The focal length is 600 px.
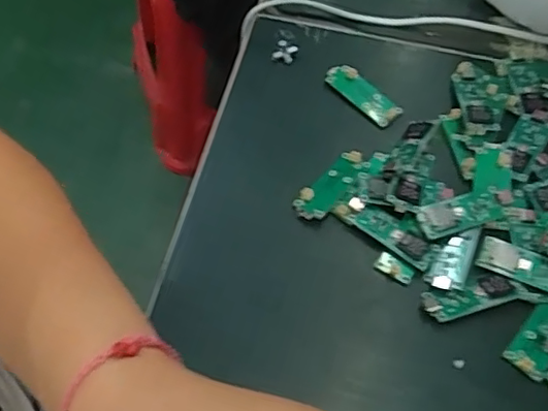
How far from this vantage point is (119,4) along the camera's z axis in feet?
4.823

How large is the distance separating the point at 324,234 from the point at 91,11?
139.1 centimetres

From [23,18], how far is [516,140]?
5.158 feet

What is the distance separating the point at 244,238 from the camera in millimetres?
335

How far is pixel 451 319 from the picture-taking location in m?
0.293

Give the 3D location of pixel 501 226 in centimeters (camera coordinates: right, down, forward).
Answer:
(12.0, 1.1, 31.8)

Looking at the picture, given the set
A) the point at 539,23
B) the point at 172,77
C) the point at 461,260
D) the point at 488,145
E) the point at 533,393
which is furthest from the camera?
the point at 172,77

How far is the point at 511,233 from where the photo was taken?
1.039 ft

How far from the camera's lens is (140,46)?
119.2cm

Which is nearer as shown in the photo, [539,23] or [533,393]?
[533,393]

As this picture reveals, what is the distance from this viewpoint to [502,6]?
39.5 centimetres

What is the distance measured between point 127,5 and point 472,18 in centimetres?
121.5

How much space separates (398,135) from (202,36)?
66.5cm

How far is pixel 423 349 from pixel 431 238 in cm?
5.7

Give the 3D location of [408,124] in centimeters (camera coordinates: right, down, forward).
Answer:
(8.0, -4.8, 35.6)

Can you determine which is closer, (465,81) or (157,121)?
(465,81)

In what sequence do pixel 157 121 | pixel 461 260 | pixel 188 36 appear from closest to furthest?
pixel 461 260, pixel 188 36, pixel 157 121

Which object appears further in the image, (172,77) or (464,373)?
(172,77)

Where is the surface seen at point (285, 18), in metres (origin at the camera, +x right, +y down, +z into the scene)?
(0.008, -0.126, 0.404)

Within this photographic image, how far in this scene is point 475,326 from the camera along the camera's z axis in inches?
11.48

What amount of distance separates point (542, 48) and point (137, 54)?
95.5 cm

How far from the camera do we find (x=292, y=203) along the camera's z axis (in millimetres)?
327

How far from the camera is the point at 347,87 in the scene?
370mm
